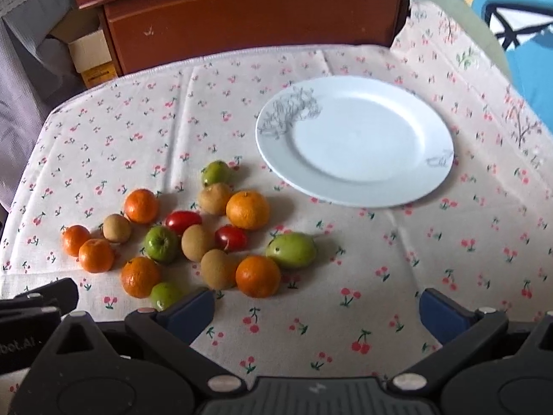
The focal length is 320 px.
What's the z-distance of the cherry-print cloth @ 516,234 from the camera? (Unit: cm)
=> 25.5 cm.
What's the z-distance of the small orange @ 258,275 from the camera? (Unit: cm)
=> 20.4 cm.
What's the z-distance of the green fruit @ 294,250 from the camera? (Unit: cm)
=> 21.9 cm.
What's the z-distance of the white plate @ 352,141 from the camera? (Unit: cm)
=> 31.3 cm.
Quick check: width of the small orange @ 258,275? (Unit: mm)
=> 31 mm.
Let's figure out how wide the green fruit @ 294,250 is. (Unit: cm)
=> 2.6 cm.
